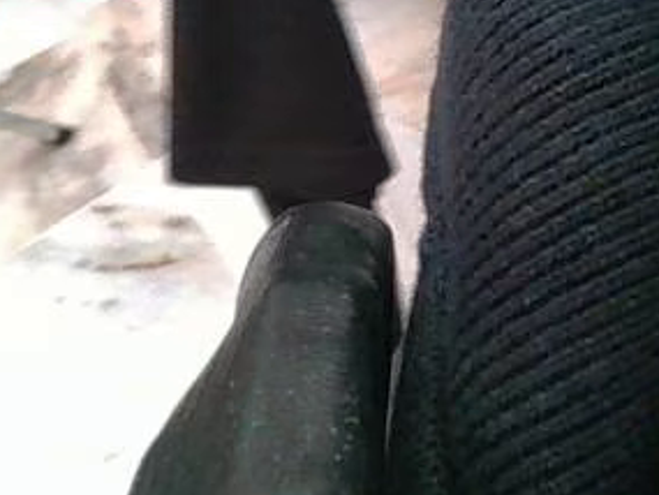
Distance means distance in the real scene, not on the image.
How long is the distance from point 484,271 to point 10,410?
94.0 cm

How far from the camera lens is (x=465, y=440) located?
0.06 m

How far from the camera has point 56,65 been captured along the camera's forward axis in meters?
1.25

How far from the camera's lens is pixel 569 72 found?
5.9cm

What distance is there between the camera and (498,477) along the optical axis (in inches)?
2.38

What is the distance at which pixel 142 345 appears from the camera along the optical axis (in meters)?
0.95

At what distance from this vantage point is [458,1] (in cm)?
6.5

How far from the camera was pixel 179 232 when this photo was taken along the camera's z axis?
1034 millimetres

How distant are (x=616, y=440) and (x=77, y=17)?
133.7 centimetres

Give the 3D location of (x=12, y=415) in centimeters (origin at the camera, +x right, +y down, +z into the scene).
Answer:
(-29.8, 15.7, 93.1)

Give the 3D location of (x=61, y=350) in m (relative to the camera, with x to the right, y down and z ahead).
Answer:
(-0.264, 0.101, 0.968)

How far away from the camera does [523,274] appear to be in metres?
0.06

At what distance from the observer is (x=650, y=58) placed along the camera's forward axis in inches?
2.29

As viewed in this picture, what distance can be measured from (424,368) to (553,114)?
0.02 metres

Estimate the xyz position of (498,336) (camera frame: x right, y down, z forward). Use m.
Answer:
(0.011, 0.006, 0.061)
